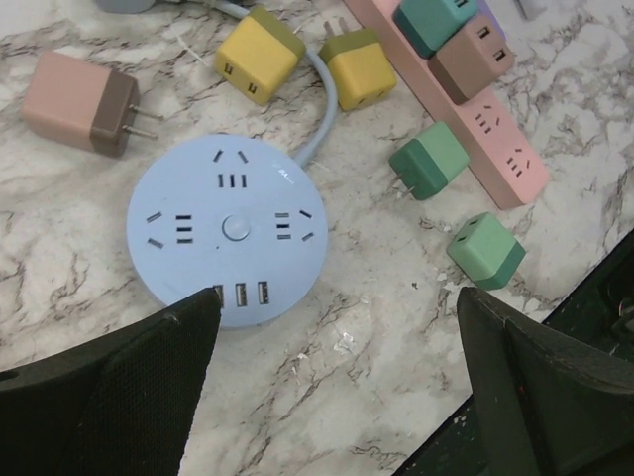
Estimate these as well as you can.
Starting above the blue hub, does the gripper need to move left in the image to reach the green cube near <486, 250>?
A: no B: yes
A: no
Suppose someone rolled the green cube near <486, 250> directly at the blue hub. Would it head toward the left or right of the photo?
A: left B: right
A: left
